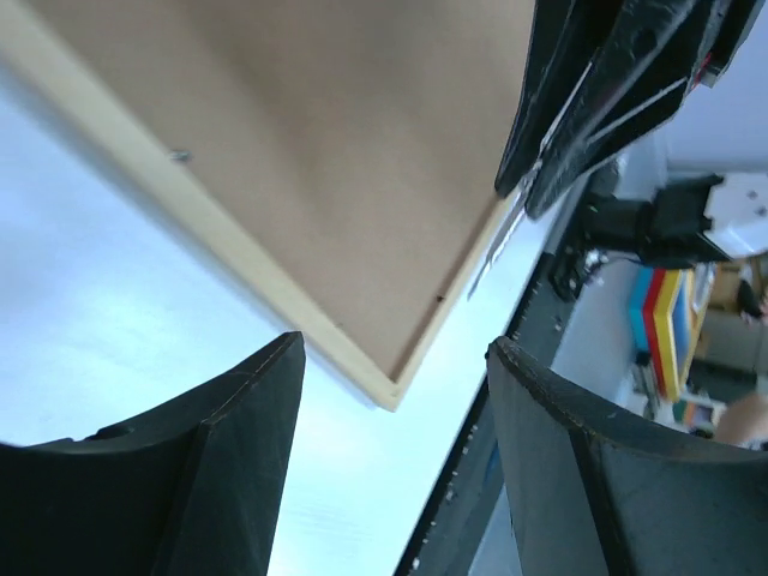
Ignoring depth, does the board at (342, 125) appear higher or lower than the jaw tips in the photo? higher
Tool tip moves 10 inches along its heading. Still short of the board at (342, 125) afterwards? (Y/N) N
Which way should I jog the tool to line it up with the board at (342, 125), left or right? left
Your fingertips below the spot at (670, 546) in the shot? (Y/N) N
